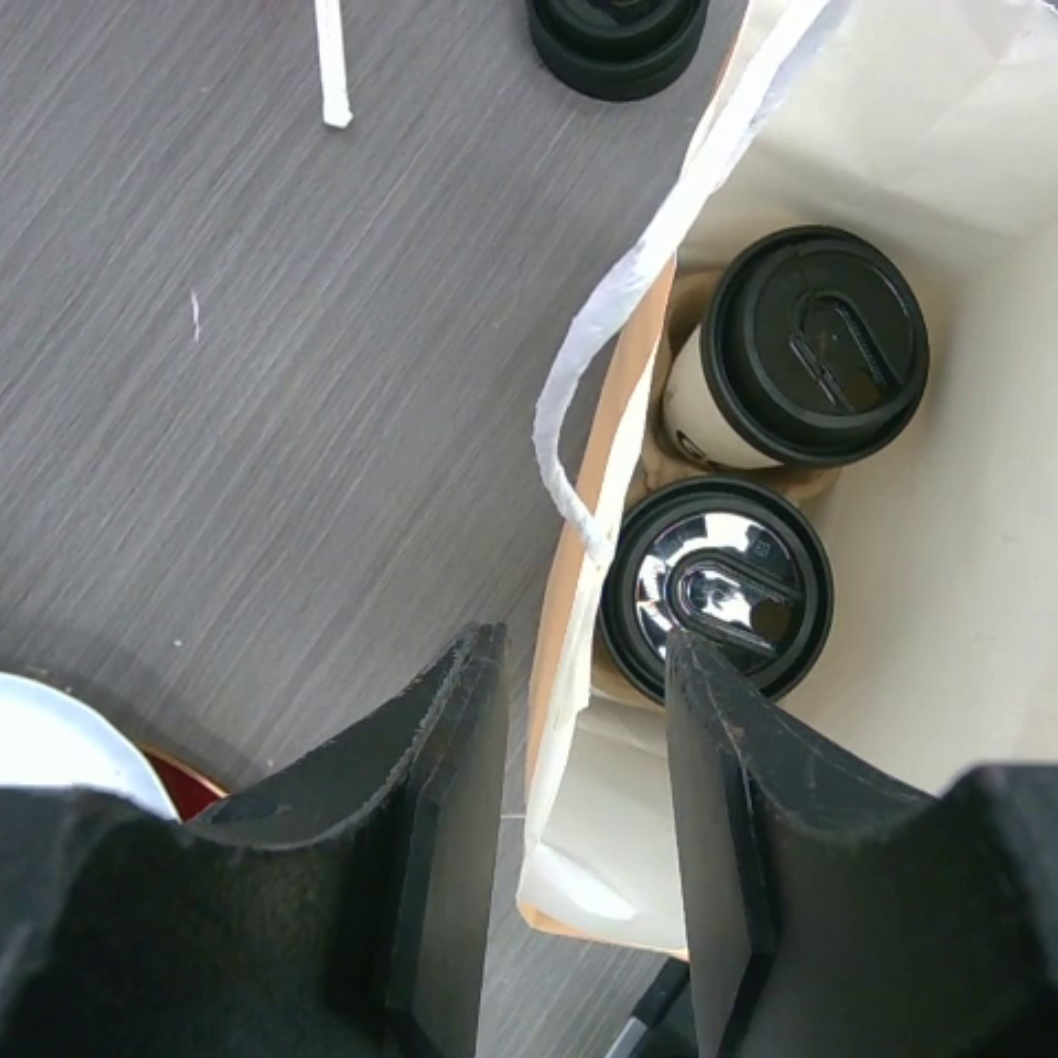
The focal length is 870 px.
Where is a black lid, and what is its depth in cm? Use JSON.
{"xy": [618, 49], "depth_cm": 40.4}
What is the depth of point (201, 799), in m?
0.39
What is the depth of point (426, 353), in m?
0.43
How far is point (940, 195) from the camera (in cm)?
26.5
